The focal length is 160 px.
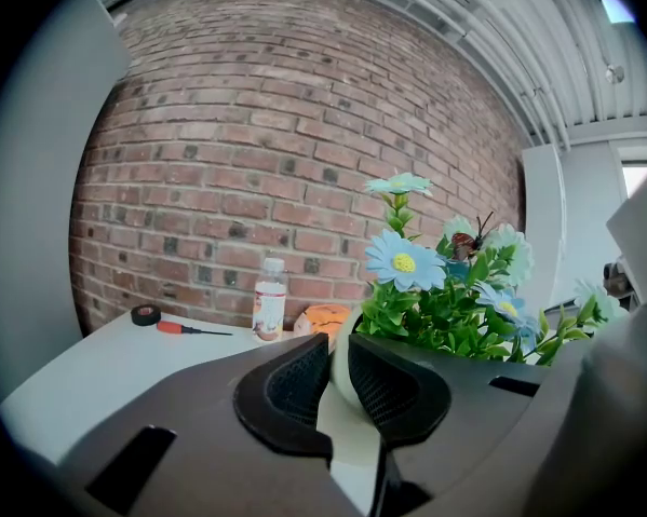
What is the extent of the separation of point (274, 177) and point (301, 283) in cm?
26.7

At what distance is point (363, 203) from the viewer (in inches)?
16.33

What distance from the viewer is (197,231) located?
1.101ft

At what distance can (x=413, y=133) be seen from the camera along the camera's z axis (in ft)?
1.363

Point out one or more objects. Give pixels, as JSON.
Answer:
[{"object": "flowers", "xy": [449, 293]}]

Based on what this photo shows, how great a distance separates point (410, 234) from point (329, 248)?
26.2 cm

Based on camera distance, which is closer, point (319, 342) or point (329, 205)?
point (319, 342)

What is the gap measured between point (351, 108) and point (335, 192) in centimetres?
27.0

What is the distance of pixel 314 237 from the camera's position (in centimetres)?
40.1

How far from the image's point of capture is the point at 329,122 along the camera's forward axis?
0.361 m

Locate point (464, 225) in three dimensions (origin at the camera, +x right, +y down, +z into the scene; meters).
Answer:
(0.130, -0.031, 0.119)

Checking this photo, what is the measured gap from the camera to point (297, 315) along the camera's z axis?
418 millimetres

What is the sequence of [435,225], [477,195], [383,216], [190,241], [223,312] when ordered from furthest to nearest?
[477,195] > [435,225] > [383,216] > [223,312] > [190,241]

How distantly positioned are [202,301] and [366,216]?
481 millimetres

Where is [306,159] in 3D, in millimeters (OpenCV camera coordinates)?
(-45, -245, 366)

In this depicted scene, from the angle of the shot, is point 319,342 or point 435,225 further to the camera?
point 435,225

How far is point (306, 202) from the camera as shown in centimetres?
38.3

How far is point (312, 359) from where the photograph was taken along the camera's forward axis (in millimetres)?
88
